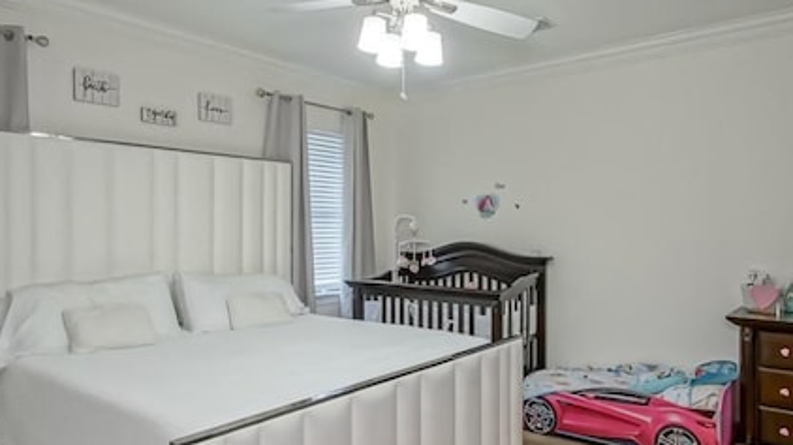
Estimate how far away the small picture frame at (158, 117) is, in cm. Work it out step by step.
Edges: (139, 114), (178, 118)
True size: about 24.9 cm
Apparent size = sqrt((178 - 139)^2 + (118 - 114)^2) = 39 px
Focal length: about 560 px
Depth = focal length * true size / apparent size = 560 * 24.9 / 39 = 357.5 cm
